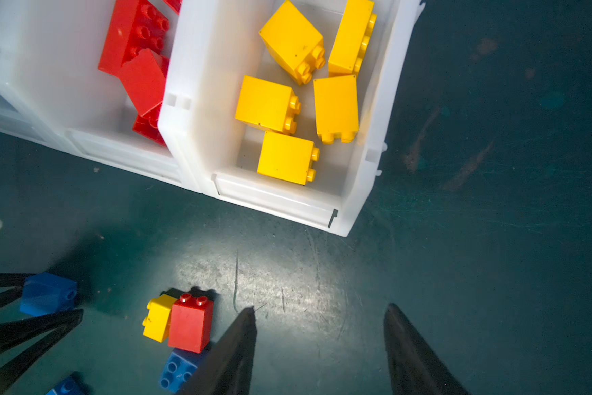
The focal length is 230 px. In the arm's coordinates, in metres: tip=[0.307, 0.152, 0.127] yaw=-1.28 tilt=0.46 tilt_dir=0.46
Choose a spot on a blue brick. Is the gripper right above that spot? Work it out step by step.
Blue brick: at (49, 291)
Spot straight below the gripper: (322, 248)
Error right in the image ≈ -0.256 m
Error up in the image ≈ -0.038 m
Image right, in the arm's axes = (cos(yaw), sin(yaw)) = (cos(-1.28), sin(-1.28)) = (0.287, -0.958)
Image up, in the arm's axes = (-sin(yaw), cos(yaw)) = (0.958, 0.287)
Move = error right × image right + error up × image up = -0.256 × (0.287, -0.958) + (-0.038) × (0.958, 0.287) = (-0.110, 0.234) m
Goal = tip + move = (0.307, 0.152) + (-0.110, 0.234) = (0.197, 0.386) m
Length of the move = √((-0.110)² + 0.234²) = 0.259 m
Lined up (within 0.02 m)? 0.259 ≥ 0.02, so no
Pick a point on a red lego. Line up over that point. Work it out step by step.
Red lego: at (192, 310)
Spot straight below the gripper: (322, 248)
Error right in the image ≈ -0.118 m
Error up in the image ≈ -0.052 m
Image right, in the arm's axes = (cos(yaw), sin(yaw)) = (cos(-1.28), sin(-1.28)) = (0.287, -0.958)
Image up, in the arm's axes = (-sin(yaw), cos(yaw)) = (0.958, 0.287)
Move = error right × image right + error up × image up = -0.118 × (0.287, -0.958) + (-0.052) × (0.958, 0.287) = (-0.084, 0.098) m
Goal = tip + move = (0.307, 0.152) + (-0.084, 0.098) = (0.223, 0.250) m
Length of the move = √((-0.084)² + 0.098²) = 0.129 m
Lined up before the move (within 0.02 m)? 0.129 ≥ 0.02, so no
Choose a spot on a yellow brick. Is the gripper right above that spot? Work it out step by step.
Yellow brick: at (291, 38)
Spot straight below the gripper: (322, 248)
Error right in the image ≈ -0.021 m
Error up in the image ≈ 0.156 m
Image right, in the arm's axes = (cos(yaw), sin(yaw)) = (cos(-1.28), sin(-1.28)) = (0.287, -0.958)
Image up, in the arm's axes = (-sin(yaw), cos(yaw)) = (0.958, 0.287)
Move = error right × image right + error up × image up = -0.021 × (0.287, -0.958) + 0.156 × (0.958, 0.287) = (0.143, 0.065) m
Goal = tip + move = (0.307, 0.152) + (0.143, 0.065) = (0.450, 0.217) m
Length of the move = √(0.143² + 0.065²) = 0.157 m
Lined up (within 0.02 m)? 0.157 ≥ 0.02, so no
